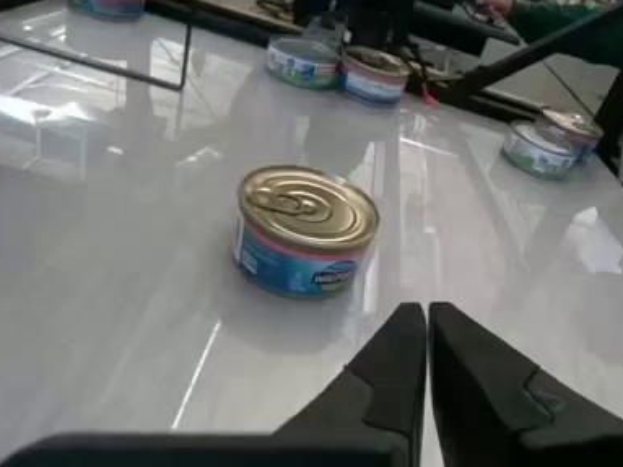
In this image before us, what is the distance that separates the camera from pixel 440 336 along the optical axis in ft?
0.285

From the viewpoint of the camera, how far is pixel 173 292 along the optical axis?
0.306m

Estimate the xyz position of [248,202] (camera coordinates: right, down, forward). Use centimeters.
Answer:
(-3.5, -1.7, 30.6)

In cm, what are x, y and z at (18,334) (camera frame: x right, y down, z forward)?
(-13.5, 4.7, 26.3)

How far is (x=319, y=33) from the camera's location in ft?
2.374

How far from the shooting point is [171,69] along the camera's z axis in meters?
0.563

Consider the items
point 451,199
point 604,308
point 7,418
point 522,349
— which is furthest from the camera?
point 451,199

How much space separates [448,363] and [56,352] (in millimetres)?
228

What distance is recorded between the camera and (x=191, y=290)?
310mm

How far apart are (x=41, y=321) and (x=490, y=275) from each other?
0.291 meters

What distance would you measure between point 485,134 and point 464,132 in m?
0.035

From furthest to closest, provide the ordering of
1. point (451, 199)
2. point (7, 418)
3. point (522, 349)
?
point (451, 199) → point (522, 349) → point (7, 418)

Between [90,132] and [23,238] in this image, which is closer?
[23,238]

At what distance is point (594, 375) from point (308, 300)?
0.633 feet

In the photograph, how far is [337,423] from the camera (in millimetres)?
60

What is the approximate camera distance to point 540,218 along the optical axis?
0.489 m

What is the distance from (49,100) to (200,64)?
190 millimetres

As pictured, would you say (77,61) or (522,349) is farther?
(77,61)

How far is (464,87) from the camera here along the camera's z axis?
0.699 metres

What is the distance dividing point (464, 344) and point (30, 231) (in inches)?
11.84

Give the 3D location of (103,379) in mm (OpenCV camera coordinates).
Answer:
(-93, 67, 252)

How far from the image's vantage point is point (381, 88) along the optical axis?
24.18 inches

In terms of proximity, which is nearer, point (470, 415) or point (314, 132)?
point (470, 415)
